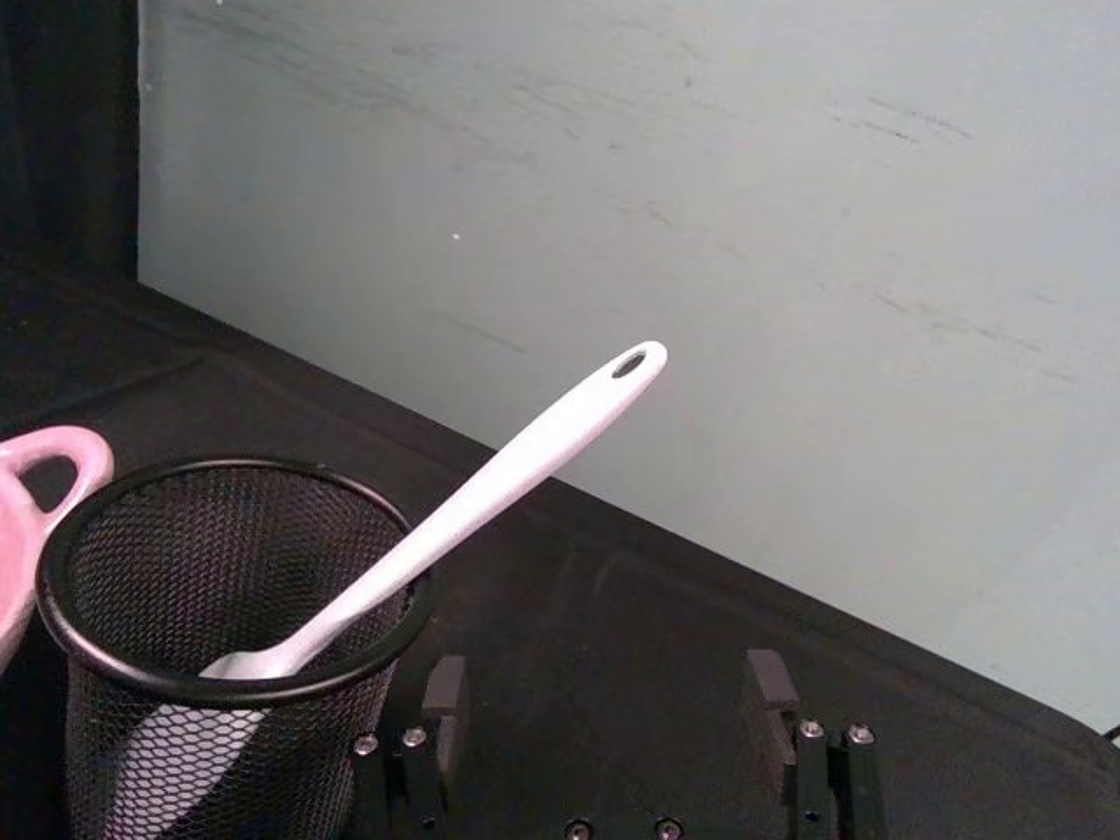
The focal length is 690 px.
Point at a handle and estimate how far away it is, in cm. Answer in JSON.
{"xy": [578, 419], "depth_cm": 16.3}
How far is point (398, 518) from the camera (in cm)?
20.1
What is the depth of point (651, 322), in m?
0.70
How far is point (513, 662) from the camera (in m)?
0.31
